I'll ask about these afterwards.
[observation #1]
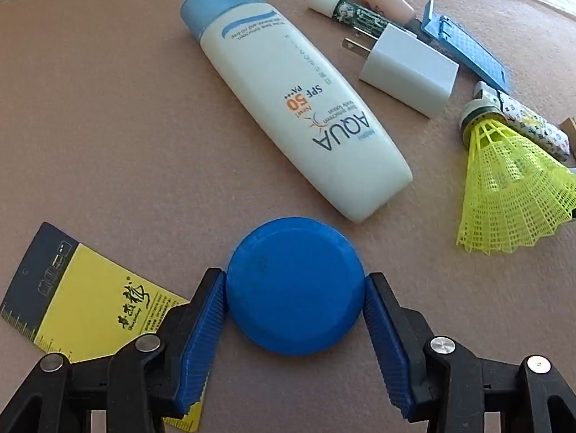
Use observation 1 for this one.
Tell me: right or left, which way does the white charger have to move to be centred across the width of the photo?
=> left
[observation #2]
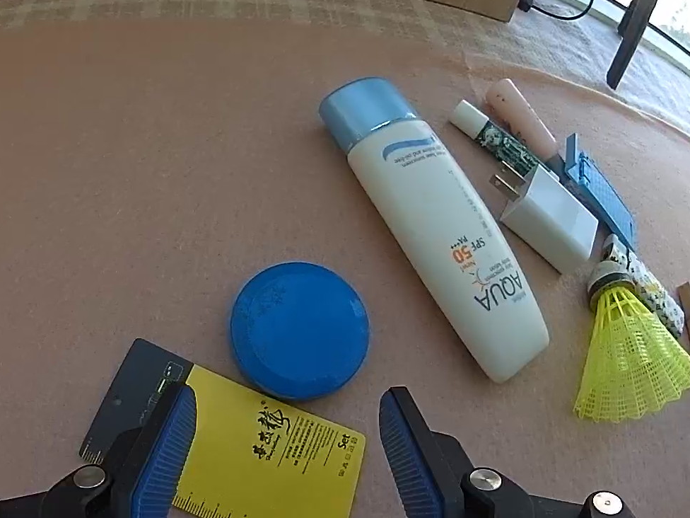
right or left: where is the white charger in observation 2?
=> right
